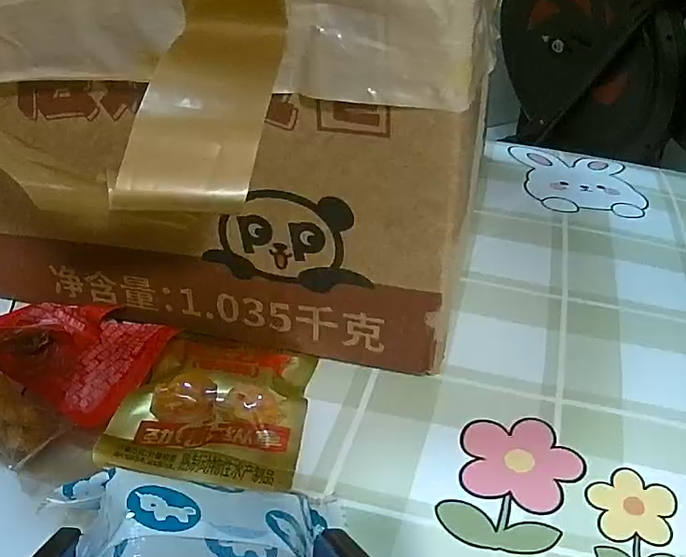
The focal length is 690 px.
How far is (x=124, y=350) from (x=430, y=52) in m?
0.140

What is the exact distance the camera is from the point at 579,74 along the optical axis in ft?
4.115

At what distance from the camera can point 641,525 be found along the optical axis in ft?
0.608

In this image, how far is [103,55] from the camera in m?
0.190

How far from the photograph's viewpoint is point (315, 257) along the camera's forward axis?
0.710 feet

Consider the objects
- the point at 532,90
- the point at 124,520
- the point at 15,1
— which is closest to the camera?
the point at 124,520

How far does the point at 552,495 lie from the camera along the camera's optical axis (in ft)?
0.640

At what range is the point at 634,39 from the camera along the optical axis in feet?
3.677

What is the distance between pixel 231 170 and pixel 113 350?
107mm

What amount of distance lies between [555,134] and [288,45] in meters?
1.323

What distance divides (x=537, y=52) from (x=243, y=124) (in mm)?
1338

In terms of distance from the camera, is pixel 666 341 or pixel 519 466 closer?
pixel 519 466

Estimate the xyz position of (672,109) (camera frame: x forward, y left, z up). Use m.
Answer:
(1.126, -0.600, 0.313)

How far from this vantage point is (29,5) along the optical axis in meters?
0.185

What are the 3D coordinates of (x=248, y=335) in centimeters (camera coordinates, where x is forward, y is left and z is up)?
(24.2, 3.3, -2.0)

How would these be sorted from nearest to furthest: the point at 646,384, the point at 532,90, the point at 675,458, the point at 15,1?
the point at 15,1 → the point at 675,458 → the point at 646,384 → the point at 532,90

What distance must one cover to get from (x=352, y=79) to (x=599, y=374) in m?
0.138

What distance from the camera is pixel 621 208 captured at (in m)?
0.346

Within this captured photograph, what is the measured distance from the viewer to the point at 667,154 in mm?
1273

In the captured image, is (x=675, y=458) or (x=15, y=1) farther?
(x=675, y=458)

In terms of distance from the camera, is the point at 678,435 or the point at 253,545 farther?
the point at 678,435

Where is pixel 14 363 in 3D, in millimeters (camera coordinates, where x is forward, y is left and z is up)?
(223, 115, -28)

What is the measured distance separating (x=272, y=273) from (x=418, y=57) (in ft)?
0.286
